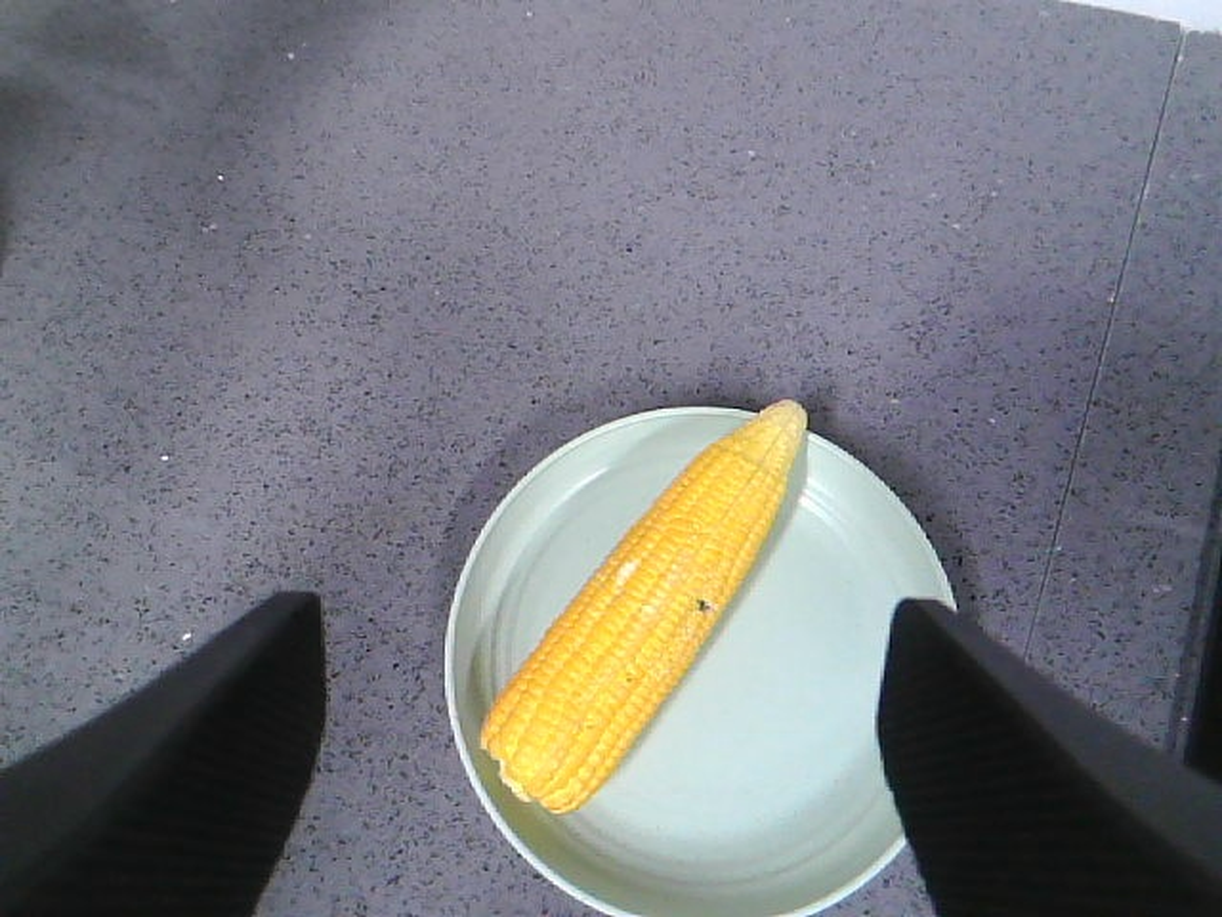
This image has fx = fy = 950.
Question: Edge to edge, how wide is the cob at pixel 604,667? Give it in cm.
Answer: roughly 4.6 centimetres

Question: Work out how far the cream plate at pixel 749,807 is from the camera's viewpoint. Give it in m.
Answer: roughly 0.354 metres

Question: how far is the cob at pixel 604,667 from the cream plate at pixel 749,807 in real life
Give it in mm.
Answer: roughly 79 millimetres

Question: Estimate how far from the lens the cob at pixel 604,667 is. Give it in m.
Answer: roughly 0.337 metres

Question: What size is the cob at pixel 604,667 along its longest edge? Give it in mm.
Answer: roughly 179 millimetres

